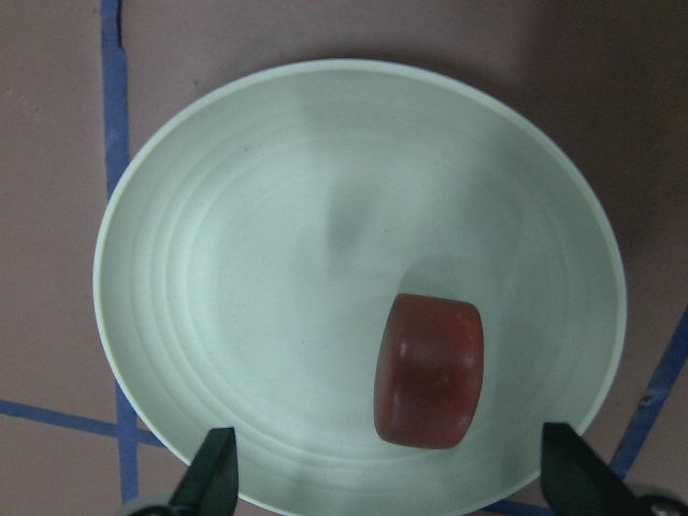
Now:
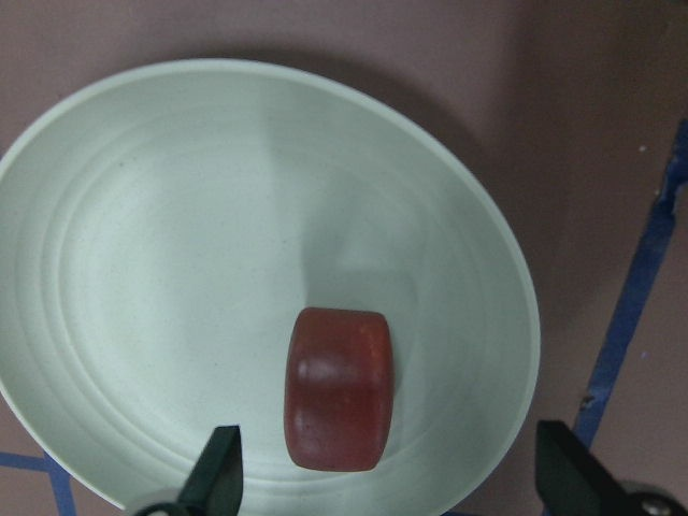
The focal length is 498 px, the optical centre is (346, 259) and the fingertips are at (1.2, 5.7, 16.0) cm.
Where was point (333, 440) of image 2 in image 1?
[426, 418]
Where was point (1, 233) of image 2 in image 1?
[131, 205]
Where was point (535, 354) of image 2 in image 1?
[617, 351]
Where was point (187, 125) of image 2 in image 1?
[315, 117]
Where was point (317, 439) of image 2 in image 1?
[411, 416]
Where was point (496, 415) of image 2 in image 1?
[568, 406]
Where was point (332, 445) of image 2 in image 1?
[424, 422]
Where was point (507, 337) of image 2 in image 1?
[589, 332]
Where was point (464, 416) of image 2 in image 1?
[534, 406]
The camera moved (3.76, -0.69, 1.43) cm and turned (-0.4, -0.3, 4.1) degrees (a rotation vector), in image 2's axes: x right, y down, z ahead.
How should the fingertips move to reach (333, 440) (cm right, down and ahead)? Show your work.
Match in image 1: (426, 418)
Lens distortion: small
With the camera's turn undone = (426, 418) rotated by (0.4, 0.3, -4.1) degrees = (440, 408)
Shift in x = 440 - 333 = 107 px
Pixels from centre = 440 - 346 = 94 px
Depth = (focal length × move right - pixels from centre × move ahead) / shift = (498 × 3.76 - 94 × 1.43) / 107 = (1872.48 - 134.42) / 107 = 1738.06 / 107 = 16.2 cm
Right of the camera = (x - centre x) × depth / focal length = (333 - 346) × 16.2 / 498 = -0.4 cm
Down from the camera = (y - centre y) × depth / focal length = (440 - 259) × 16.2 / 498 = 5.9 cm
From the fingertips = (right, down, depth) - fingertips = (-0.4, 5.9, 16.2) - (1.2, 5.7, 16.0) = (-1.6, 0.2, 0.2) cm
Between the fingers? yes
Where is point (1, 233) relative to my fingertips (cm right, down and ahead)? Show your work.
Match in image 1: (131, 205)
Lens distortion: small
With the camera's turn undone = (131, 205) rotated by (0.4, 0.3, -4.1) degrees = (131, 217)
Shift in x = 131 - 1 = 130 px
Pixels from centre = 131 - 346 = -215 px
Depth = (focal length × move right - pixels from centre × move ahead) / shift = (498 × 3.76 - (-215) × 1.43) / 130 = (1872.48 - (-307.45)) / 130 = 2179.93 / 130 = 16.8 cm
Right of the camera = (x - centre x) × depth / focal length = (1 - 346) × 16.8 / 498 = -11.6 cm
Down from the camera = (y - centre y) × depth / focal length = (233 - 259) × 16.8 / 498 = -0.9 cm
From the fingertips = (right, down, depth) - fingertips = (-11.6, -0.9, 16.8) - (1.2, 5.7, 16.0) = (-12.8, -6.6, 0.8) cm
Between the fingers? no
